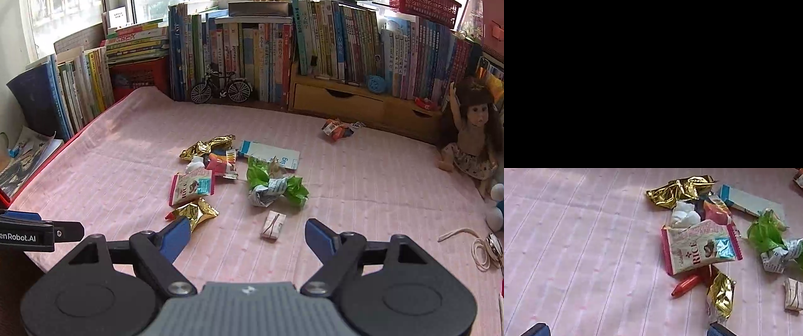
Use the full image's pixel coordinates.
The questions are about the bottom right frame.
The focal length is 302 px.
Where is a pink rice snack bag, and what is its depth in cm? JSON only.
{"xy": [699, 249], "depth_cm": 34.4}
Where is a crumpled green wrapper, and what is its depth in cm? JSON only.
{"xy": [782, 245], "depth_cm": 37.0}
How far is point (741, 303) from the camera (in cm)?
34.1
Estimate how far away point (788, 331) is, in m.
0.325
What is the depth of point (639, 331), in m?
0.304
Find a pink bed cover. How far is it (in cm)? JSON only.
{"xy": [536, 243], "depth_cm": 35.6}
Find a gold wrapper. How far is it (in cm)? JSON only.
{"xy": [720, 297], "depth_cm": 30.9}
